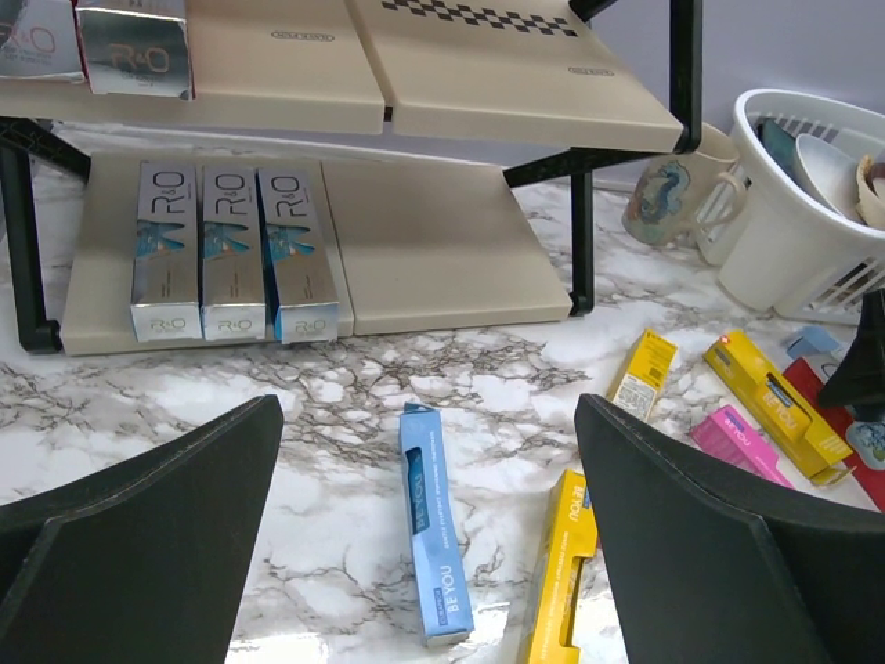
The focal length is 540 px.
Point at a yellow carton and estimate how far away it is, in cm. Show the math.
Location: (794, 425)
Endpoints: (762, 425), (797, 393)
Apparent size = sqrt((797 - 762)**2 + (425 - 393)**2) = 47 px
Actual size ~ 4.7 cm
Depth = focal length * actual size / apparent size = 540 * 4.7 / 47 = 54.0 cm
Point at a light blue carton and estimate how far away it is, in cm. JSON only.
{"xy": [447, 616], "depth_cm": 34.0}
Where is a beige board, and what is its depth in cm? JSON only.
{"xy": [437, 242], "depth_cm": 58.3}
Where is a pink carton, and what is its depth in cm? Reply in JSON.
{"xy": [726, 436], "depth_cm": 49.3}
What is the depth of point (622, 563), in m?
0.11
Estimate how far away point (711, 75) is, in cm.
72.1
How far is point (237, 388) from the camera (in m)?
0.45
